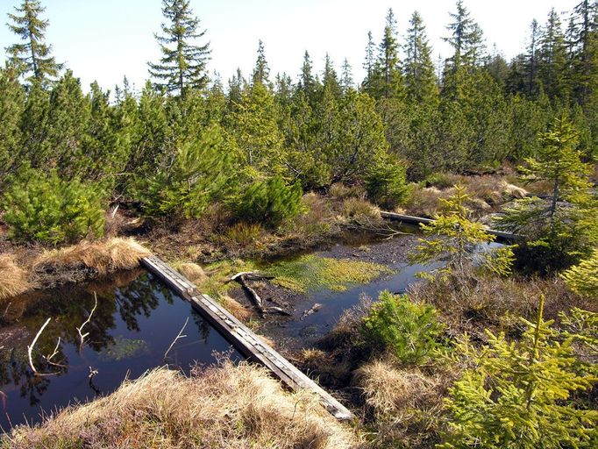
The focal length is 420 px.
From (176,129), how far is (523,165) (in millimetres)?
21922

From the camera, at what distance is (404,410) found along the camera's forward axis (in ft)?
15.8

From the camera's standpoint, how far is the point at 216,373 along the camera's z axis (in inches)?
206

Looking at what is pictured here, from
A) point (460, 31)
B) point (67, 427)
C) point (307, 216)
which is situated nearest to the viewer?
point (67, 427)

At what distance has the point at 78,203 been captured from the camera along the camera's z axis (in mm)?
10797

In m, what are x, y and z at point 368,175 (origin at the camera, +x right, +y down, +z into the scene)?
(2.98, -2.08, 17.83)

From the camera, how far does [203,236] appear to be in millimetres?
13242

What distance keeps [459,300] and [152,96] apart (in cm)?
1199

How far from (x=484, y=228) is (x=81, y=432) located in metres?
6.70

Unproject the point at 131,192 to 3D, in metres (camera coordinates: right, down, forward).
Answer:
(-5.50, -1.05, 13.68)

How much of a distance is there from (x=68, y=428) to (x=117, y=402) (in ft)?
1.66

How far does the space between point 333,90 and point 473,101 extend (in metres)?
15.7

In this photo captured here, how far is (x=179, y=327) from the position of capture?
8.20 meters

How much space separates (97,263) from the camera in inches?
425

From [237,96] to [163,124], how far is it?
95.2 ft

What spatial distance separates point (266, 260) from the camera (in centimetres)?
1225

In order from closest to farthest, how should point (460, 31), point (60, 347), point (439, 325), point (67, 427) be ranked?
point (67, 427)
point (439, 325)
point (60, 347)
point (460, 31)

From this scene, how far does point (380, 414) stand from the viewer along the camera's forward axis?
4.99 metres

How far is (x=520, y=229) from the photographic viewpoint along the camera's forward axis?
949 centimetres

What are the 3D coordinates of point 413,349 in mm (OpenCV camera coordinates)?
(1577, 1722, 5754)

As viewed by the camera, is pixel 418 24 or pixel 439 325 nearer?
pixel 439 325

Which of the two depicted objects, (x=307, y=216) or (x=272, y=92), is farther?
(x=272, y=92)

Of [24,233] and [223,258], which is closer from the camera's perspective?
[24,233]
